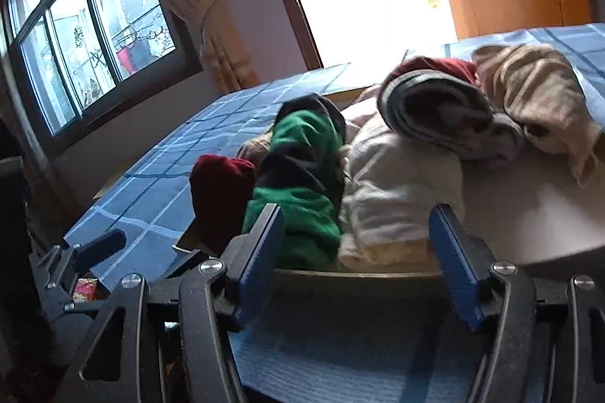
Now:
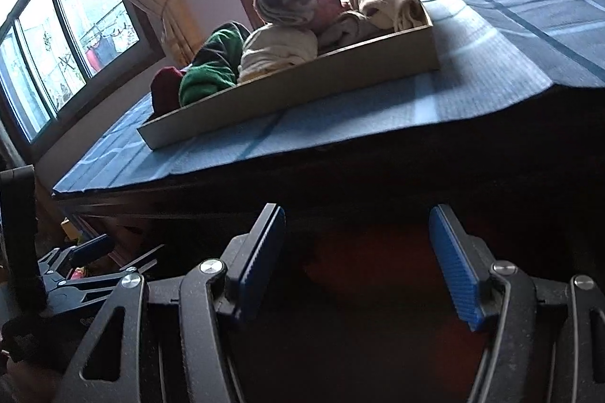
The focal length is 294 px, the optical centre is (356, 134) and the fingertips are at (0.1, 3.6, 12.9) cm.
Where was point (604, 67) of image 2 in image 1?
out of view
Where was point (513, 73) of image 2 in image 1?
out of view
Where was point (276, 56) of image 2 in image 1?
[420, 209]
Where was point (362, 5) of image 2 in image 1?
[520, 112]
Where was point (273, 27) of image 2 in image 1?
[407, 144]
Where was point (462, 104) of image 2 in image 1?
out of view
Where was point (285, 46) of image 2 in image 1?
[431, 189]
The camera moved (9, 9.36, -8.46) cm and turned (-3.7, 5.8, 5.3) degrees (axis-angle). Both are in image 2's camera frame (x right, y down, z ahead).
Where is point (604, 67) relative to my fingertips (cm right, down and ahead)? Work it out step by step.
Match in image 1: out of view, so can't triangulate
Estimated depth ~ 11.9 cm
Right of the camera ~ 14.0 cm
Down from the camera ~ -3.8 cm
From the fingertips = (right, down, depth) - fingertips = (14.0, -3.8, 11.9) - (0.1, 3.6, 12.9) = (13.9, -7.4, -1.0) cm
Between the fingers? no
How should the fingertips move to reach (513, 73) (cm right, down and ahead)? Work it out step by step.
Match in image 1: out of view, so can't triangulate
Estimated depth ~ 14.0 cm
Right of the camera ~ 8.5 cm
Down from the camera ~ -3.2 cm
From the fingertips = (right, down, depth) - fingertips = (8.5, -3.2, 14.0) - (0.1, 3.6, 12.9) = (8.4, -6.8, 1.1) cm
Between the fingers? no
